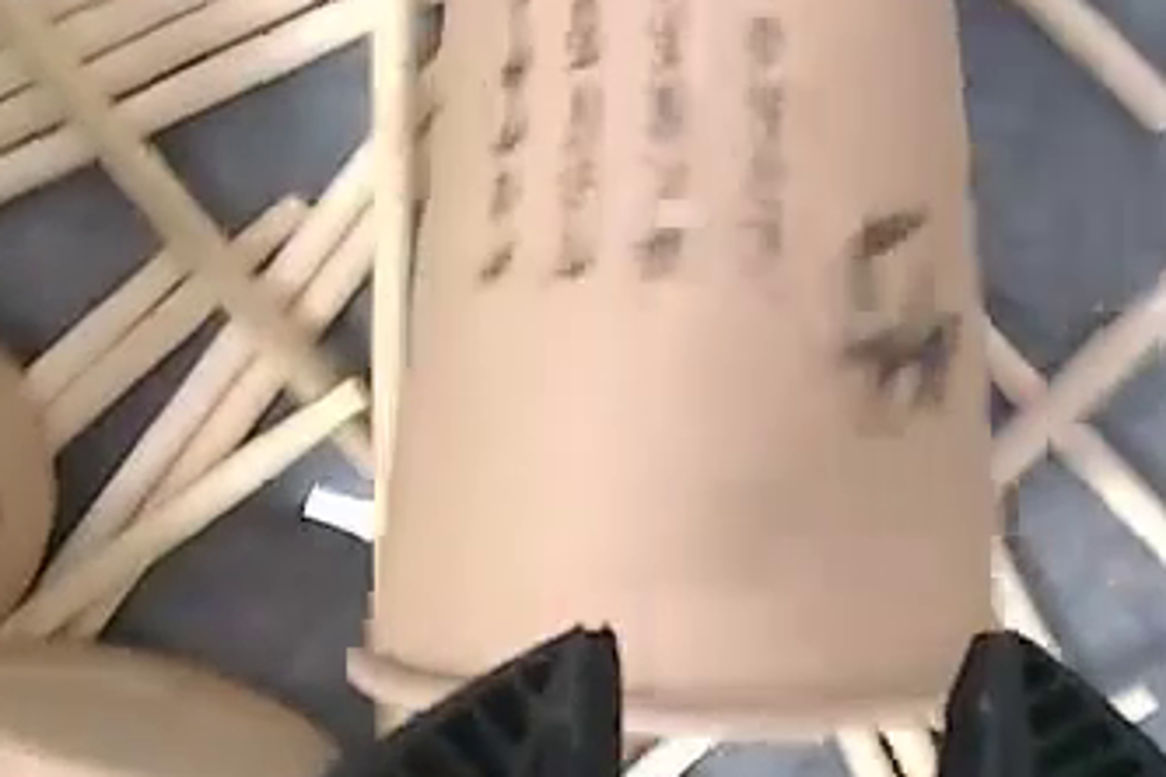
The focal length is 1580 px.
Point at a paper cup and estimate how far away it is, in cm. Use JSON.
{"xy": [691, 414], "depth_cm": 15.2}
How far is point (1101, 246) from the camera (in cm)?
21.2
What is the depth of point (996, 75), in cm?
20.8
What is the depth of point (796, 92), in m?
0.156
